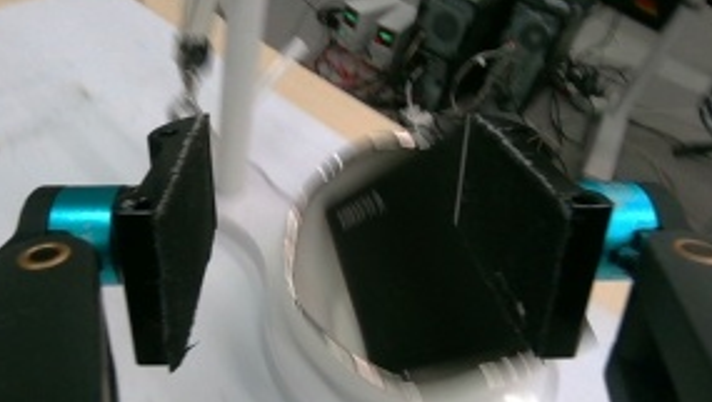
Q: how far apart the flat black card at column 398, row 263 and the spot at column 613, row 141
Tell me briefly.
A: 5.1 feet
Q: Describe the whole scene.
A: Two black gripper jaws with shiny blue-green joints reach over a white-covered table, with a round pale container holding a flat black item between them. A pale upright post stands on the table. Beyond the table edge, electronic boxes and tangled cables sit on a grey floor.
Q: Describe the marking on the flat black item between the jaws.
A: It has a small block of pale, light-coloured stripes or lettering near one corner.
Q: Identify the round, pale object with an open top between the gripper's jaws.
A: A clear or whitish round container
